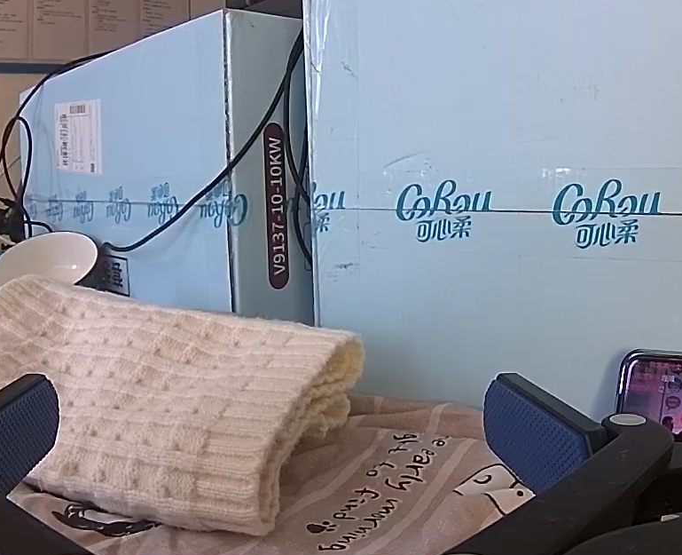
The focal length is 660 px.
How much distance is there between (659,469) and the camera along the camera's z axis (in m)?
0.08

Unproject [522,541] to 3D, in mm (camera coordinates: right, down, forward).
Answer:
(20, 28, 65)

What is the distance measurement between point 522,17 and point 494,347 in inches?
6.53

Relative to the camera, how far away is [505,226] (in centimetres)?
32.2

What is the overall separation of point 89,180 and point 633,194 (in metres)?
0.50

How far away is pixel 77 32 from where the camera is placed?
2090 mm

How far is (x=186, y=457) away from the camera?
260 millimetres

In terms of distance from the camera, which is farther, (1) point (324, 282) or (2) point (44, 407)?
(1) point (324, 282)

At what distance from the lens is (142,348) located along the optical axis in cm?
33.2

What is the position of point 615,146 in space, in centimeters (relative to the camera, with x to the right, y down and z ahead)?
(13.0, -5.9, 28.8)

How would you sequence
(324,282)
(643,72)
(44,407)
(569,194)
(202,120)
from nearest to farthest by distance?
(44,407), (643,72), (569,194), (324,282), (202,120)

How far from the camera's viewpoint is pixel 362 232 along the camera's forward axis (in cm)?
36.5

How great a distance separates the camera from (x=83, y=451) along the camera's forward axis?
0.917 ft

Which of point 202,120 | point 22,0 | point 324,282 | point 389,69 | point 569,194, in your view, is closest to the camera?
point 569,194

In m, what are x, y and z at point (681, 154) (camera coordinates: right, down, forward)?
(0.158, -0.052, 0.272)

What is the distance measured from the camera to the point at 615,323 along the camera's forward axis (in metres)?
0.30

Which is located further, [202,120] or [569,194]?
[202,120]

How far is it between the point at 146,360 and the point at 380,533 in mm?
149

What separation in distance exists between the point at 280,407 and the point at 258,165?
0.719 feet

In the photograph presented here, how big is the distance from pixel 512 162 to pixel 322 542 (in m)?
0.20

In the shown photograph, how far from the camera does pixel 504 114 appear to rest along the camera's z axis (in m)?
0.31

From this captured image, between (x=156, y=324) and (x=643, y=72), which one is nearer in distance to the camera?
(x=643, y=72)

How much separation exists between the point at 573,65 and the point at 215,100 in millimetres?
246
